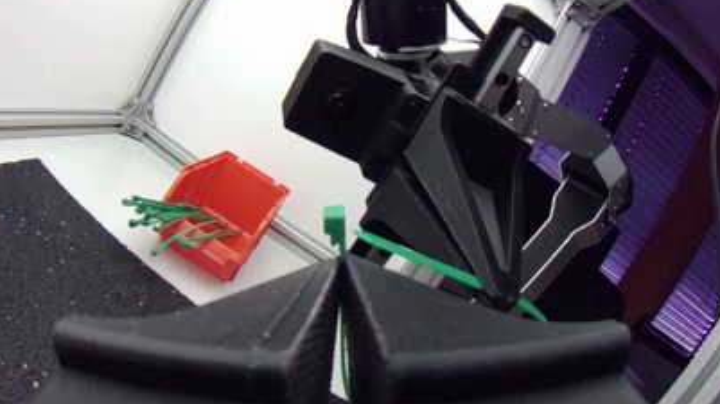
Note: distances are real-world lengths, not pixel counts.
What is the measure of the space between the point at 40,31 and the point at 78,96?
0.198 meters

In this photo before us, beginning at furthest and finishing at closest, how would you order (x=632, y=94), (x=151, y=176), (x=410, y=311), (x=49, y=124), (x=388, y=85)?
(x=632, y=94) > (x=151, y=176) > (x=49, y=124) > (x=388, y=85) > (x=410, y=311)

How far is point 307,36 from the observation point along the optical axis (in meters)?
0.777

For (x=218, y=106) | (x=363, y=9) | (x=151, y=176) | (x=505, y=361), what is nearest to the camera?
(x=505, y=361)

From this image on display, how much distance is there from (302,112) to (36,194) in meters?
0.465

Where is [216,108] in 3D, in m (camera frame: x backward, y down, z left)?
(-0.827, -0.198, 0.312)

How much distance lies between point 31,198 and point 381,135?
488 mm

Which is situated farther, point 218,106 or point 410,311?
point 218,106

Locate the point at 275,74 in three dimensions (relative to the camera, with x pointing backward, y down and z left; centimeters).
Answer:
(-79.9, -26.2, 17.4)

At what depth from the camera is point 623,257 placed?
2.244 meters

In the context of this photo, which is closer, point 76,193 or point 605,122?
point 76,193

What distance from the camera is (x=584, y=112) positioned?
7.459 ft

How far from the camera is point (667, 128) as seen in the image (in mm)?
2173

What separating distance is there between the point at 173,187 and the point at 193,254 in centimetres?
10.2

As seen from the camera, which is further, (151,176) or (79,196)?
(151,176)

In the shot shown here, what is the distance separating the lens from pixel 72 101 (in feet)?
2.083

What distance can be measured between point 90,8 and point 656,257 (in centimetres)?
267.5

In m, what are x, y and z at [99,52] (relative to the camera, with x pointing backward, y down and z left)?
(-0.631, -0.276, 0.503)

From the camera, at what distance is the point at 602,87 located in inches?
87.43

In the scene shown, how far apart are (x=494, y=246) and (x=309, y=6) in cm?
77.4

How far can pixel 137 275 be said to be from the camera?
447mm

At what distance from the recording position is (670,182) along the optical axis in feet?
7.255

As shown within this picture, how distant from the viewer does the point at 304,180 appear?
836 millimetres
